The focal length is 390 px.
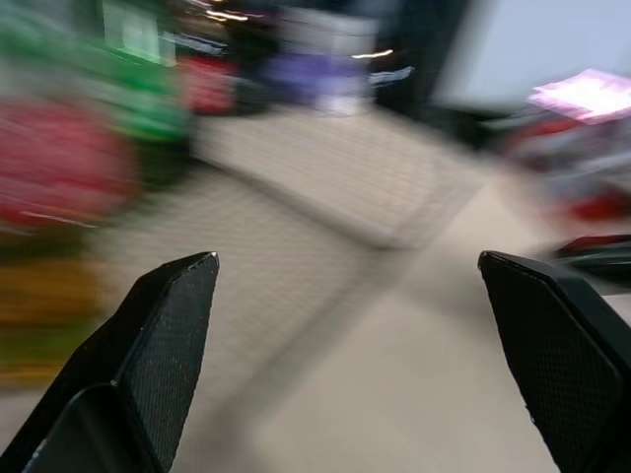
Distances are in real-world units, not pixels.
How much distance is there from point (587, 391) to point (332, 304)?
0.172 m

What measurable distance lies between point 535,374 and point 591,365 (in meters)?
0.015

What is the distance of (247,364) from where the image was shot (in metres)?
0.181

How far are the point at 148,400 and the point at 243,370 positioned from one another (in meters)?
0.120

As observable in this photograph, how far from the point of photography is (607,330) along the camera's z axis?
6.2 cm

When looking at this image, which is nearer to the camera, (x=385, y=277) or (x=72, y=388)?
(x=72, y=388)

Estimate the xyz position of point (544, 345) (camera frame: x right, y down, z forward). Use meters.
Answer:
(0.044, 0.020, 0.073)

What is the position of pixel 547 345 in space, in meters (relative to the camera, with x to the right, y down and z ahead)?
(0.044, 0.020, 0.072)

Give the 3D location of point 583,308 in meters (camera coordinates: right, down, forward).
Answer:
(0.047, 0.012, 0.067)

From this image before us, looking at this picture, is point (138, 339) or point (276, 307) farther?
point (276, 307)

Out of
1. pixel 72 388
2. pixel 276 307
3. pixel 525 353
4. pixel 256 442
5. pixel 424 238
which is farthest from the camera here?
pixel 424 238

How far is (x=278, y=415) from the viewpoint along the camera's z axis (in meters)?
0.162

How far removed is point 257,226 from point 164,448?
0.232 m

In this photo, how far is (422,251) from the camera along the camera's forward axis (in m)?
0.305

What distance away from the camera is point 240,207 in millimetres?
313

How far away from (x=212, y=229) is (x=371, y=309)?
12.4cm

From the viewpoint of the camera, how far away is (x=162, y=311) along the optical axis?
68mm

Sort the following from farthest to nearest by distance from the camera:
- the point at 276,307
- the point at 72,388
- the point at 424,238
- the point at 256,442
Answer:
the point at 424,238, the point at 276,307, the point at 256,442, the point at 72,388

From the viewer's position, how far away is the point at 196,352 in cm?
8.6

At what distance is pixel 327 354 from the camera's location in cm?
19.8

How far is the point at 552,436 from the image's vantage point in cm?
7.0
